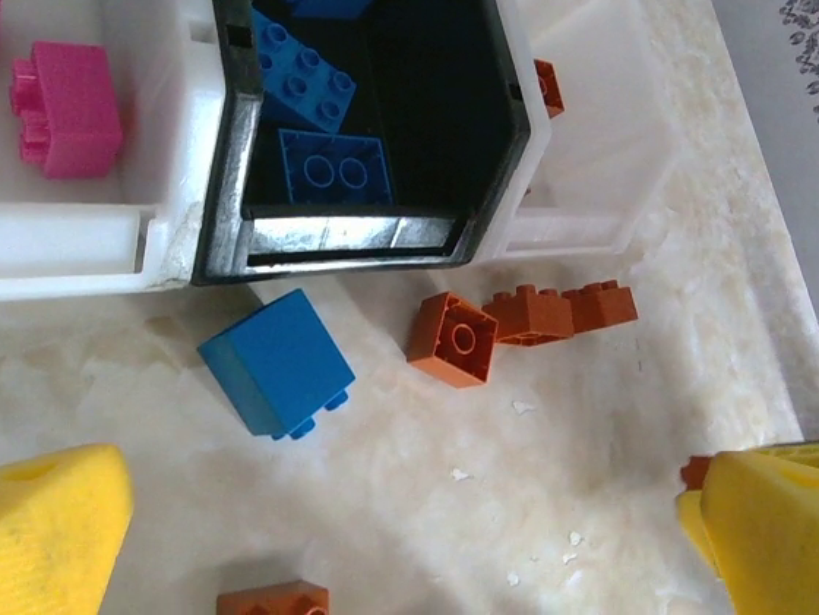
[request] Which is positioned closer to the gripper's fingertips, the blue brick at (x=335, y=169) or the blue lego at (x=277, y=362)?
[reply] the blue lego
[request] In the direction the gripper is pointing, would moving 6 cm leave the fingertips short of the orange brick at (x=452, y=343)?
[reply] yes
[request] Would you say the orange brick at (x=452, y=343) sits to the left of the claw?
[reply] no
